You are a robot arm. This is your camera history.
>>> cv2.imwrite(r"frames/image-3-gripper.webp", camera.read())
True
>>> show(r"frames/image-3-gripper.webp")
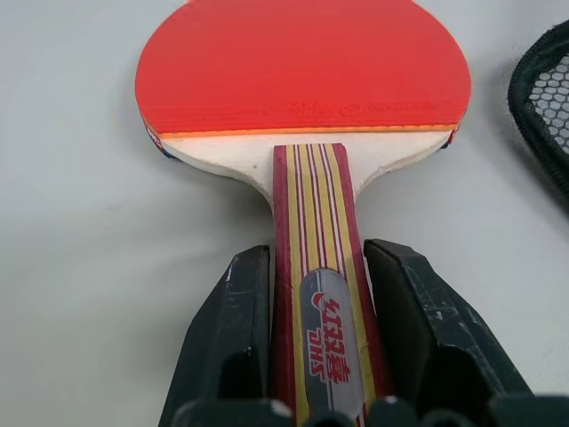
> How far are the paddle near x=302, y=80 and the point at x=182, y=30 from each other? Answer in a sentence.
The actual distance between the paddle near x=302, y=80 and the point at x=182, y=30 is close to 5.2 cm.
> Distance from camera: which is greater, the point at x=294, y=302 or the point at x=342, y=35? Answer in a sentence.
Of the pair the point at x=294, y=302 and the point at x=342, y=35, the one farther out is the point at x=342, y=35.
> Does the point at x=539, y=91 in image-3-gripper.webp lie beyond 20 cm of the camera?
no
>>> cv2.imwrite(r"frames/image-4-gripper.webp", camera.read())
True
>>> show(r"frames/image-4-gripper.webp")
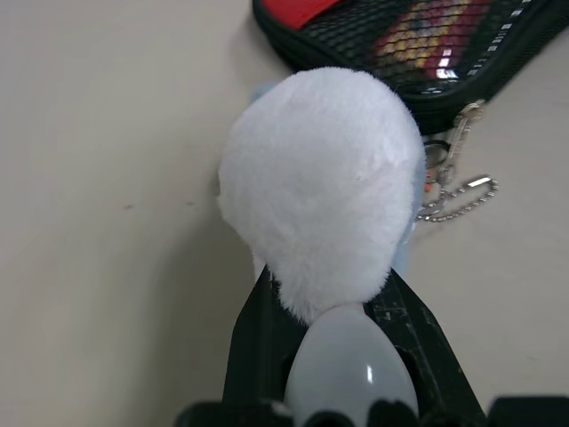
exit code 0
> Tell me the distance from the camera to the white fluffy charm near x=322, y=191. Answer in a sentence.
The range from the camera to the white fluffy charm near x=322, y=191 is 6.4 cm.
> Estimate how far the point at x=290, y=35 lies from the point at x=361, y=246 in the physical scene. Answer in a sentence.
The vector from the point at x=361, y=246 to the point at x=290, y=35 has a length of 11.9 cm.
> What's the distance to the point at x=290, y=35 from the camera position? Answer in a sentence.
The z-distance from the camera to the point at x=290, y=35 is 14.8 cm.
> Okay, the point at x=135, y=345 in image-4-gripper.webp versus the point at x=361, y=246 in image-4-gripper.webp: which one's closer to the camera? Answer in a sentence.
In the comparison between the point at x=135, y=345 in image-4-gripper.webp and the point at x=361, y=246 in image-4-gripper.webp, the closer to the camera is the point at x=361, y=246 in image-4-gripper.webp.
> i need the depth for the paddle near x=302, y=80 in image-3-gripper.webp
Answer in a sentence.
The camera is separated from the paddle near x=302, y=80 in image-3-gripper.webp by 12.4 cm.
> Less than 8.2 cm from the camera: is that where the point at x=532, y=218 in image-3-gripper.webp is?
no
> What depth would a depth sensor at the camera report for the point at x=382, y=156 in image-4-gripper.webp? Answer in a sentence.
The point at x=382, y=156 in image-4-gripper.webp lies at roughly 6.5 cm from the camera.
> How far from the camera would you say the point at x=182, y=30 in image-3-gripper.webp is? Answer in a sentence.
The point at x=182, y=30 in image-3-gripper.webp sits 13.4 cm from the camera.
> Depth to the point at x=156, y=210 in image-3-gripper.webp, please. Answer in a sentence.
The z-distance from the camera to the point at x=156, y=210 in image-3-gripper.webp is 12.1 cm.
